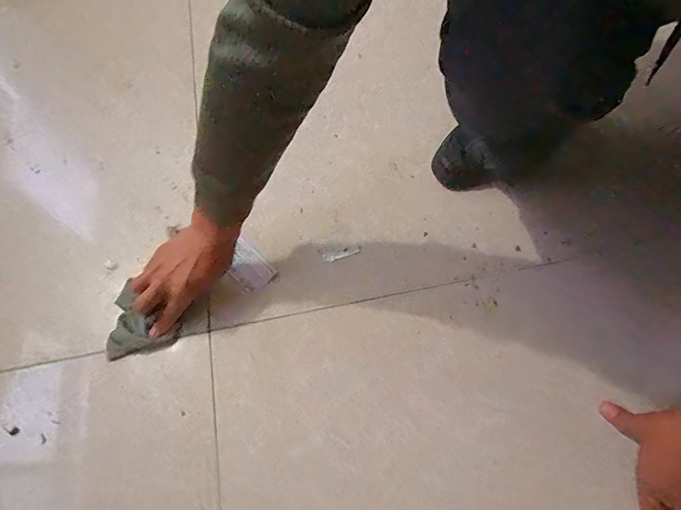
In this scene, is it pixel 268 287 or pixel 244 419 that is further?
pixel 268 287

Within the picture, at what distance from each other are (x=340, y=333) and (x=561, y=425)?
11.93 inches

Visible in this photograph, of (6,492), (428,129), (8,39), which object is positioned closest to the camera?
(6,492)

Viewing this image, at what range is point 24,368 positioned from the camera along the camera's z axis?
1.777 feet

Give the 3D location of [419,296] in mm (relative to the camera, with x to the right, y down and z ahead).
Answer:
(111, 58, 578)

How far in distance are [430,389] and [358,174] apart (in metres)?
0.349

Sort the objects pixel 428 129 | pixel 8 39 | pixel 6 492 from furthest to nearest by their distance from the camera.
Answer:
pixel 8 39
pixel 428 129
pixel 6 492

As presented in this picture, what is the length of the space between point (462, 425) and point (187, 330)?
38.3 centimetres

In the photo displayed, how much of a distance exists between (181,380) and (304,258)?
0.232 metres

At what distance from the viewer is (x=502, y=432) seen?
52.5 centimetres

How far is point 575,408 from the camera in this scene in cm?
52.5

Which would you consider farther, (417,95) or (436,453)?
(417,95)

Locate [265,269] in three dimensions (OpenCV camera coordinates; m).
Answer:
(-0.109, 0.021, 0.595)

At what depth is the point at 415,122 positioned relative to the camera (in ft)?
2.285

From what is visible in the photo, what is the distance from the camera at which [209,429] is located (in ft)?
1.648

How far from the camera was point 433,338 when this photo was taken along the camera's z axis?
1.834 feet

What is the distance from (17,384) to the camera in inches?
20.93

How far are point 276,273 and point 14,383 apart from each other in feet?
1.195

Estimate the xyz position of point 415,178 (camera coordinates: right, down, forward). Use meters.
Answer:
(0.123, -0.125, 0.669)

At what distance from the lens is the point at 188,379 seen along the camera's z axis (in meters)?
0.533

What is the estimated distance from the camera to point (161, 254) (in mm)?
510

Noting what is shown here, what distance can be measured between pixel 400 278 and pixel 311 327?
5.66 inches

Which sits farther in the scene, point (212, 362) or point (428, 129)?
point (428, 129)
